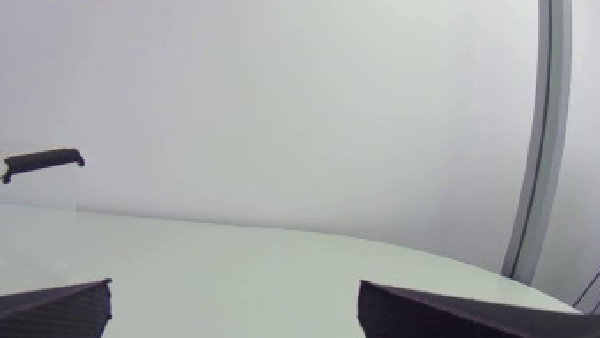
- Which of the surface at (432, 133) and the surface at (149, 225) is at the front, depth-wise?
- the surface at (149, 225)
- From this vantage point, how far off is the surface at (574, 130)? A rough figure will do.
- about 39 in
- Determine the additional camera distance of the surface at (69, 89) over the surface at (466, 328). A rough figure will do.
- about 25 in
